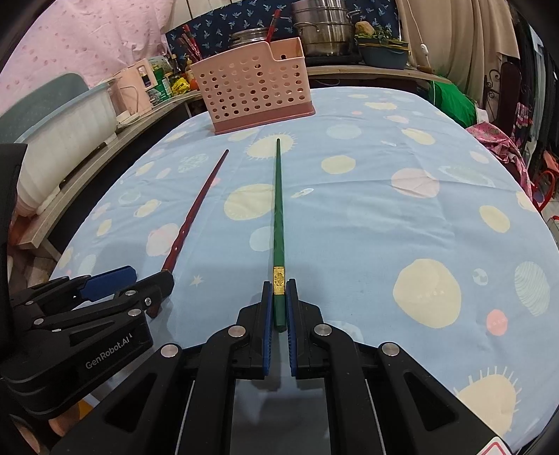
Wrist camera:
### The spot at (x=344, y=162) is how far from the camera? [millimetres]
211 mm

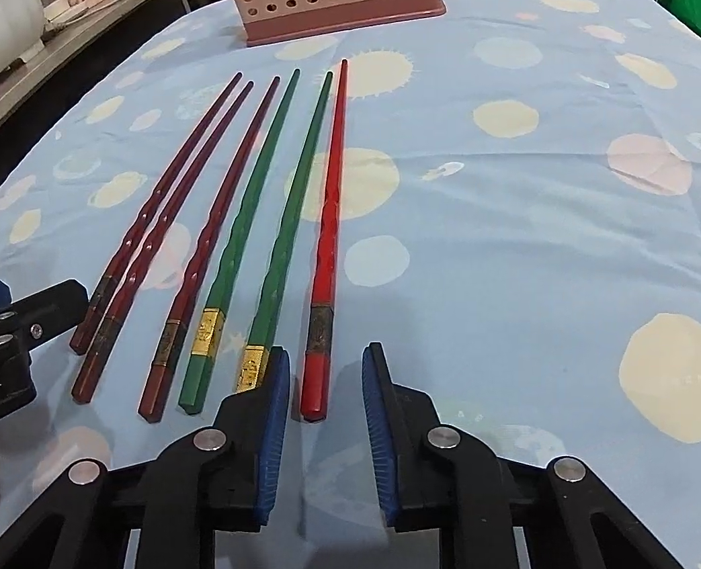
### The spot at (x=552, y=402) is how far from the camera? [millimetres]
112 mm

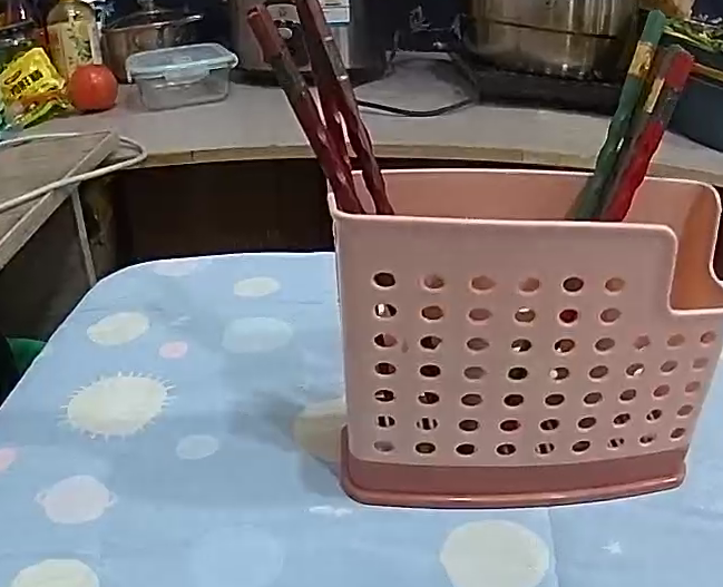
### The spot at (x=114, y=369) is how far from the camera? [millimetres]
426 mm

